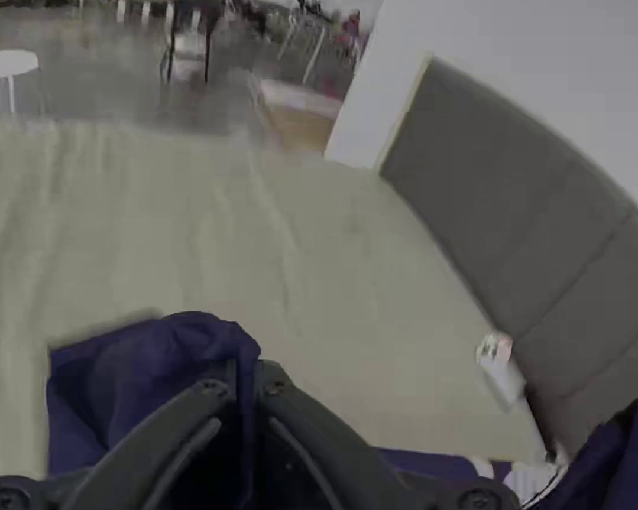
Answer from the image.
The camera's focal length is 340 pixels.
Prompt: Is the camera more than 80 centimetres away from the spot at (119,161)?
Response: no

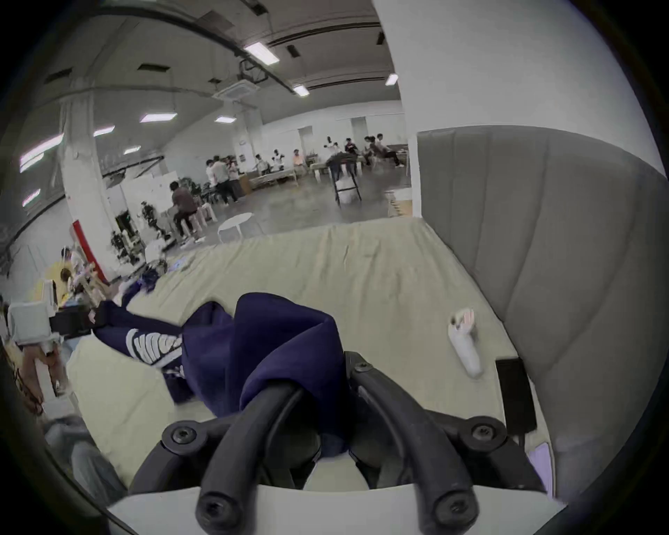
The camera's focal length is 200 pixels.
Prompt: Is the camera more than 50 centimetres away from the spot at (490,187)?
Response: no

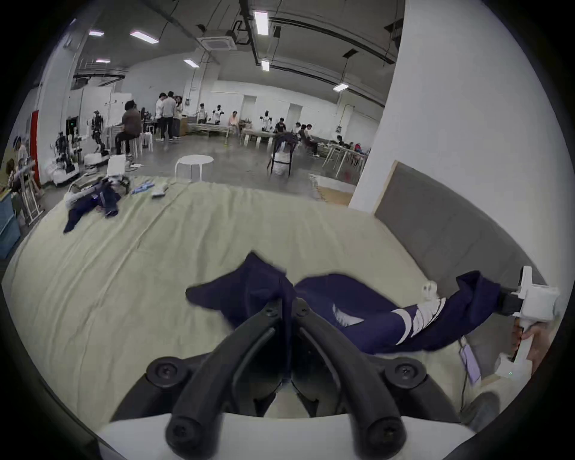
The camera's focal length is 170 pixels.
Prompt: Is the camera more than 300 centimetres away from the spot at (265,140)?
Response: yes

